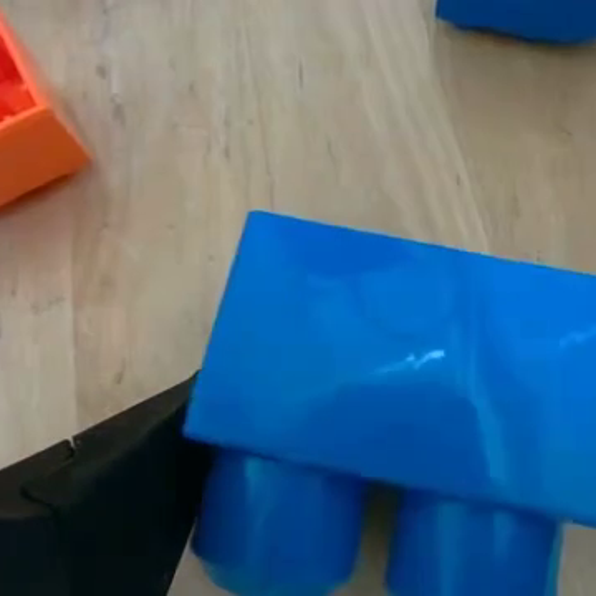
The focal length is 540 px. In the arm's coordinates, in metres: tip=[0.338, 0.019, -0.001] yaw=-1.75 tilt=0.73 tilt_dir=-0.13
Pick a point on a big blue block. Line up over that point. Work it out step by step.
Big blue block: at (411, 389)
Going straight down, the gripper lands at: (415, 393)
Gap right in the image ≈ -0.002 m
Gap up in the image ≈ -0.005 m
Image right, in the arm's axes = (cos(yaw), sin(yaw)) = (cos(-1.75), sin(-1.75)) = (-0.178, -0.984)
Image up, in the arm's axes = (-sin(yaw), cos(yaw)) = (0.984, -0.178)
Move = gap right × image right + gap up × image up = -0.002 × (-0.178, -0.984) + (-0.005) × (0.984, -0.178) = (-0.005, 0.003) m
New position = tip + move = (0.338, 0.019) + (-0.005, 0.003) = (0.333, 0.022) m
Distance to move = √((-0.005)² + 0.003²) = 0.006 m
Lined up before the move (within 0.02 m)? 0.006 < 0.02, so yes
